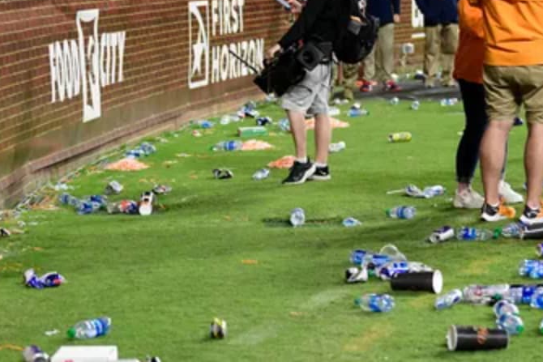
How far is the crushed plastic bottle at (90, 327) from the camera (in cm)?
835.9
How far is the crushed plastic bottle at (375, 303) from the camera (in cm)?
885.9
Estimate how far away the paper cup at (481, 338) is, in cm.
791.0
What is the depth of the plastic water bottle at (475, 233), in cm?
1103.1
